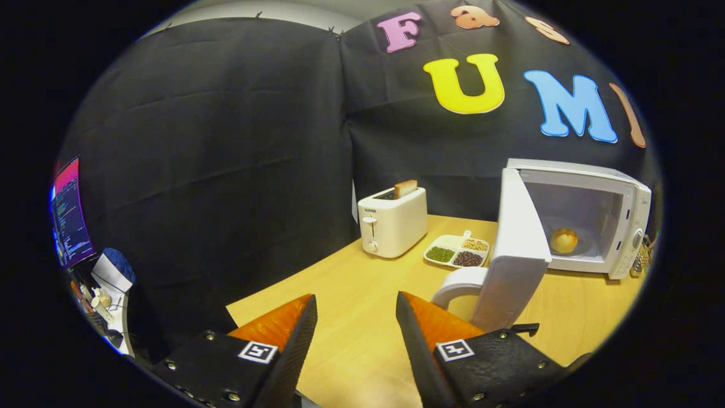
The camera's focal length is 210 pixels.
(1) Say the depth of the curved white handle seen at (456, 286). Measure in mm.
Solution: 109 mm
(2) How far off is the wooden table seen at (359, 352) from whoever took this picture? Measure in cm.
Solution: 22.3 cm
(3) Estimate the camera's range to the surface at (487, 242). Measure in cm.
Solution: 49.2 cm
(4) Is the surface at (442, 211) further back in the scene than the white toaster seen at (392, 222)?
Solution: yes
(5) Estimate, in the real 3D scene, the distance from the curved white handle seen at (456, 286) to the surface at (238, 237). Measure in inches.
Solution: 28.3 in
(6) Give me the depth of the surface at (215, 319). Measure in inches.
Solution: 21.2 in
